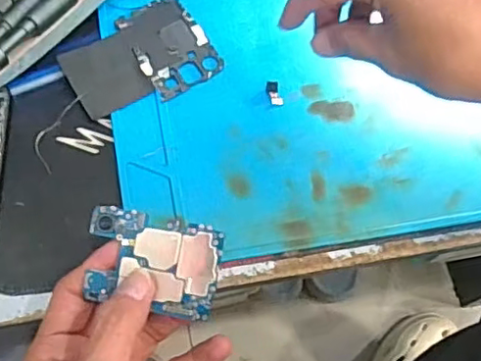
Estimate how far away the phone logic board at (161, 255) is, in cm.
30.7
